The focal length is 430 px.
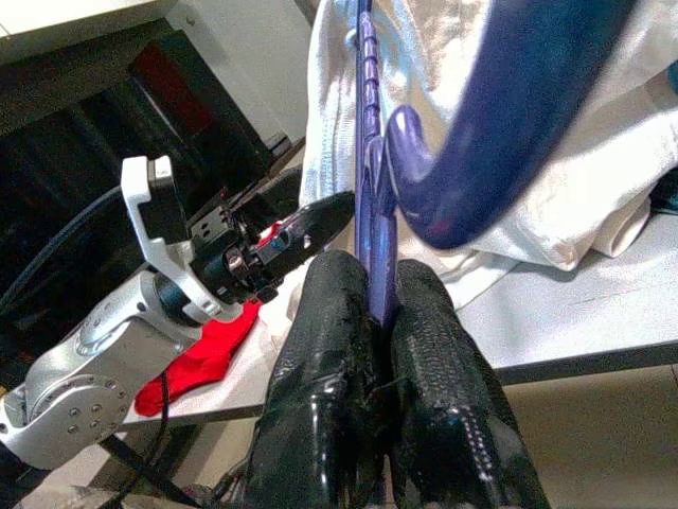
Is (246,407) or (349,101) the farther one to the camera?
(246,407)

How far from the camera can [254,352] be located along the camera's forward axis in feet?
1.535

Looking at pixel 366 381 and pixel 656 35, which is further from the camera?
pixel 656 35

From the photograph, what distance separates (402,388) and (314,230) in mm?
209

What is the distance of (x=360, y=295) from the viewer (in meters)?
0.076

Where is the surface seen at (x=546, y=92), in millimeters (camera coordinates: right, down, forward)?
(22, -17, 45)

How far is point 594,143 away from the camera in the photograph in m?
0.278

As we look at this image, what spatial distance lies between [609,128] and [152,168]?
0.935ft

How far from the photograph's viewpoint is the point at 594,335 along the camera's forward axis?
0.783ft

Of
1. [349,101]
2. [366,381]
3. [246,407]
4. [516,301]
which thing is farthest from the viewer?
[246,407]

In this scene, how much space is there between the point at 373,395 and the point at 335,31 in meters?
0.186

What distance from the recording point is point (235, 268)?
0.884 feet

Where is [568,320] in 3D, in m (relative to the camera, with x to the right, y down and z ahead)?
(0.138, 0.044, 0.256)

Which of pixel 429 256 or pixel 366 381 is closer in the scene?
pixel 366 381

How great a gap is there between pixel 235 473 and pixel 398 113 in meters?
1.435

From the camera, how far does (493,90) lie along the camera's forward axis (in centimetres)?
4.8

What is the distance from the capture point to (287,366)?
0.062 metres

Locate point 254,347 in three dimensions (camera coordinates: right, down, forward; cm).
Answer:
(-9.6, 11.1, 48.0)

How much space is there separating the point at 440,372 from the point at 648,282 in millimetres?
247

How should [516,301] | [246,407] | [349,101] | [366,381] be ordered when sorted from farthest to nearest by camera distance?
1. [246,407]
2. [516,301]
3. [349,101]
4. [366,381]

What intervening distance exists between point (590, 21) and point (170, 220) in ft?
0.775

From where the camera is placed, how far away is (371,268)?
82 mm

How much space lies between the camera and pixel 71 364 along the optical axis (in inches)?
10.35
